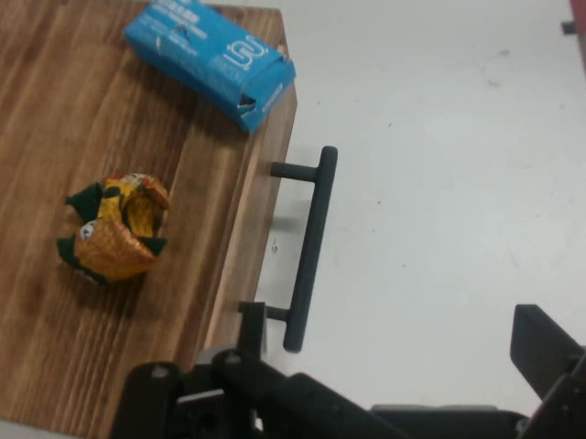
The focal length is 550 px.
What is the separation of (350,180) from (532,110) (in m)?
0.194

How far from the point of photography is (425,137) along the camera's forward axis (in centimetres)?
55.5

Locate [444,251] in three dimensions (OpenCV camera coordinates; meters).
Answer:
(0.139, 0.030, 0.510)

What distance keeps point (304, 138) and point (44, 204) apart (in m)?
0.259

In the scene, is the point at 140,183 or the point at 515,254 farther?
the point at 515,254

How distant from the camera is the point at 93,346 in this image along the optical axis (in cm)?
37.3

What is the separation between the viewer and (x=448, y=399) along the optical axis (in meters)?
0.462

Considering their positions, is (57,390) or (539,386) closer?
(539,386)

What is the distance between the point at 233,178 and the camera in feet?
1.328

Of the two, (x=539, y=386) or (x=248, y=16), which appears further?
(x=248, y=16)

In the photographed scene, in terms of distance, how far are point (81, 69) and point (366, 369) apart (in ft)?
1.146

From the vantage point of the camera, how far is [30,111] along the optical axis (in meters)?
0.452

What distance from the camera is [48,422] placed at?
36.0 centimetres

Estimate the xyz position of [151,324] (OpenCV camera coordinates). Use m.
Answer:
(-0.095, 0.071, 0.372)

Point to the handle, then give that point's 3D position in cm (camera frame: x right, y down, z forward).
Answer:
(309, 248), at (1.3, 2.4, 45.2)

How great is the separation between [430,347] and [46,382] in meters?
0.302

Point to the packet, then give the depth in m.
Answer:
(212, 57), 0.390 m

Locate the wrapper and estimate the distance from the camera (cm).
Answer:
(114, 229), 32.6 cm

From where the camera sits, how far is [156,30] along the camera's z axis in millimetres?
407

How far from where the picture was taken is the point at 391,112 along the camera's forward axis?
570 mm
